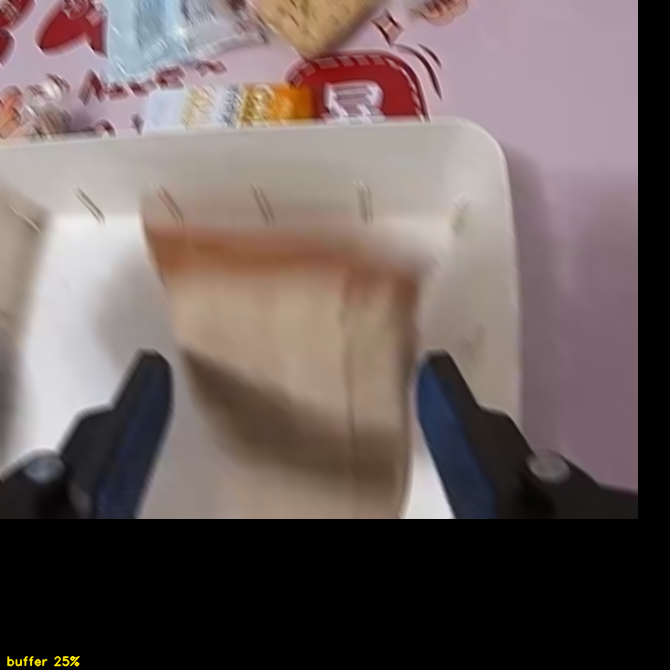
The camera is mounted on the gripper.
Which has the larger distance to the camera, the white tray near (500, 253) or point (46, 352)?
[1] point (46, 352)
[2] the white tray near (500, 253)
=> [1]
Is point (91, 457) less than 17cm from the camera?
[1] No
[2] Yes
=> [2]
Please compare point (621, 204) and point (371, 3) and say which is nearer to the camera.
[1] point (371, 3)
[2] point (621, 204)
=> [2]
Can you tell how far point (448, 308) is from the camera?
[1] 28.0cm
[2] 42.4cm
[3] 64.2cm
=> [1]
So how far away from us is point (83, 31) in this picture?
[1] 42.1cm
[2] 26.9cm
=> [1]
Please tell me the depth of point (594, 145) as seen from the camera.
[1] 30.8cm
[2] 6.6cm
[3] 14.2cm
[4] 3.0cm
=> [1]
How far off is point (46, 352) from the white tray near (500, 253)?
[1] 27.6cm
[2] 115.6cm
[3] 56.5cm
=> [1]
